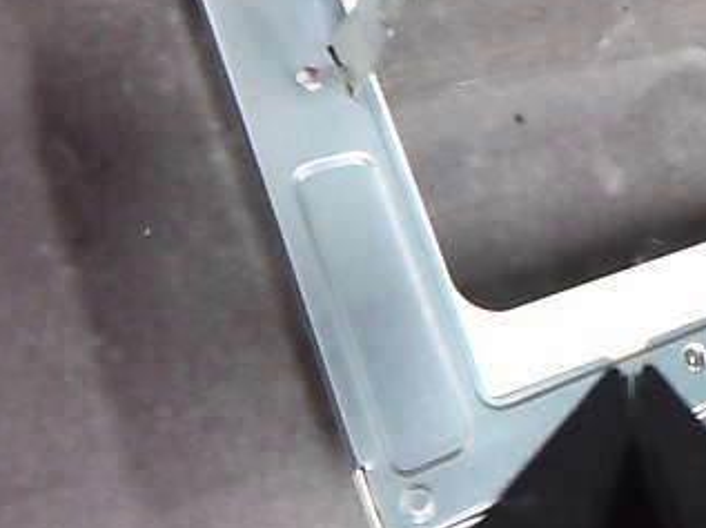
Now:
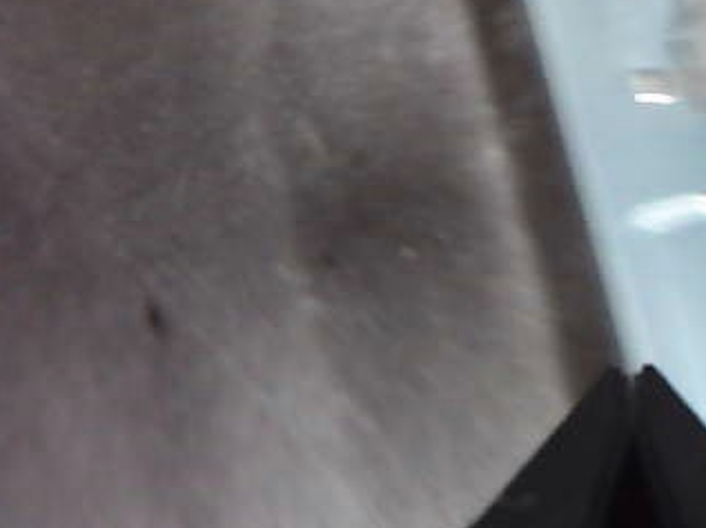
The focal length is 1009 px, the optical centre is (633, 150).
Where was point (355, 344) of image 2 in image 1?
[105, 298]
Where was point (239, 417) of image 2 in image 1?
[11, 355]
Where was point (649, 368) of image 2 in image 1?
on the gripper
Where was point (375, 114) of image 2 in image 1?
[119, 131]
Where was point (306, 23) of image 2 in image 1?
[60, 67]
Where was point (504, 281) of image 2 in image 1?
[230, 248]
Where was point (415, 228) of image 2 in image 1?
[154, 212]
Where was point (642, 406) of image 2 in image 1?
on the gripper
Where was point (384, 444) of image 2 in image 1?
[131, 370]
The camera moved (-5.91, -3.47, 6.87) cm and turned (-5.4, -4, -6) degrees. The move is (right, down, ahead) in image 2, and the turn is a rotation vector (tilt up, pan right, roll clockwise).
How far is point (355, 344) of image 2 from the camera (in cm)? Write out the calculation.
Match in image 1: (105, 298)
Lens distortion: small
With the camera's turn undone = (105, 298) rotated by (5.4, 4, 6) degrees = (188, 149)
Disparity in y = 149 - 344 = -195 px
Pixels from centre = 149 - 150 = -1 px
Depth = (focal length × move down - pixels from centre × move ahead) / disparity = (1009 × (-3.47) - (-1) × 6.87) / (-195) = (-3501.23 - (-6.87)) / (-195) = -3494.36 / (-195) = 17.9 cm
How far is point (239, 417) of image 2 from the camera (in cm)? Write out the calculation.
Match in image 1: (11, 355)
Lens distortion: small
With the camera's turn undone = (11, 355) rotated by (5.4, 4, 6) degrees = (99, 193)
Disparity in y = 193 - 417 = -224 px
Pixels from centre = 193 - 150 = 43 px
Depth = (focal length × move down - pixels from centre × move ahead) / disparity = (1009 × (-3.47) - 43 × 6.87) / (-224) = (-3501.23 - 295.41) / (-224) = -3796.64 / (-224) = 16.9 cm
